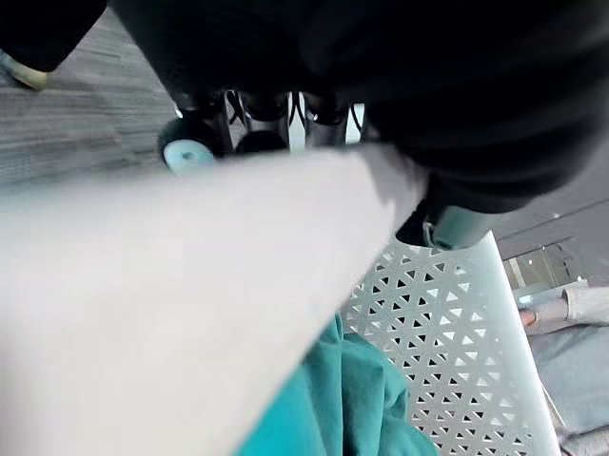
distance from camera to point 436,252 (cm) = 16.7
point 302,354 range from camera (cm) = 6.8
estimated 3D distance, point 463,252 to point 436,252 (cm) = 1.4
